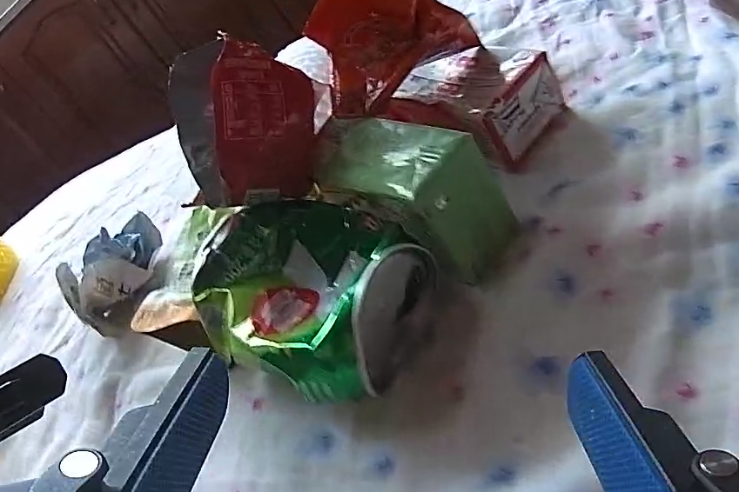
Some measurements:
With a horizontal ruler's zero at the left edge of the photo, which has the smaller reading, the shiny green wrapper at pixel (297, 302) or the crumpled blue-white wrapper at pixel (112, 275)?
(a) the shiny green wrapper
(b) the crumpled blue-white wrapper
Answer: (b) the crumpled blue-white wrapper
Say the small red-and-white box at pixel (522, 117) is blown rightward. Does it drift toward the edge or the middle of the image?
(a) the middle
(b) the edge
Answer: (b) the edge
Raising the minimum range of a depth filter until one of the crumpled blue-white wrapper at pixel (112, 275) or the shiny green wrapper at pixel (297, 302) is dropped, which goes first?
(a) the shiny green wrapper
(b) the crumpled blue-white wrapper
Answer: (a) the shiny green wrapper
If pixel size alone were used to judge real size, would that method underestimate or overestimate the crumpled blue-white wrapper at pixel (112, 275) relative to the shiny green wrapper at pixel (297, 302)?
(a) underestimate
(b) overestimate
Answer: (a) underestimate
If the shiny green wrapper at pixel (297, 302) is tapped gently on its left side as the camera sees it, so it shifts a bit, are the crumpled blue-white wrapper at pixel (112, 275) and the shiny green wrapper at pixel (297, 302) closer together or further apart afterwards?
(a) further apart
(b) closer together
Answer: (a) further apart
